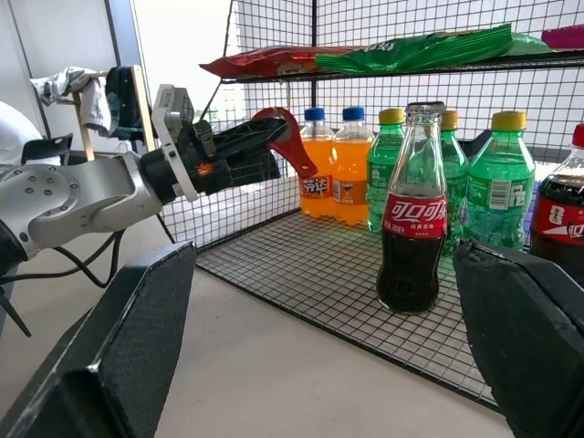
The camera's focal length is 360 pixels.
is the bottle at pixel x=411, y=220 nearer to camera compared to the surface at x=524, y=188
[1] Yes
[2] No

1

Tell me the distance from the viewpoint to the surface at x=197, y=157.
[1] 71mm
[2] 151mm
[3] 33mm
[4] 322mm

4

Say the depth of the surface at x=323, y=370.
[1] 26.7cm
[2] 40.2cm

1

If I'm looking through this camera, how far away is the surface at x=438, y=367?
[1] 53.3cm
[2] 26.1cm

2

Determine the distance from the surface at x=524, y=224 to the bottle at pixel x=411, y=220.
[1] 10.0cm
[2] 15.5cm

2

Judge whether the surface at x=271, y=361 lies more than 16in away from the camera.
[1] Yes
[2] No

2

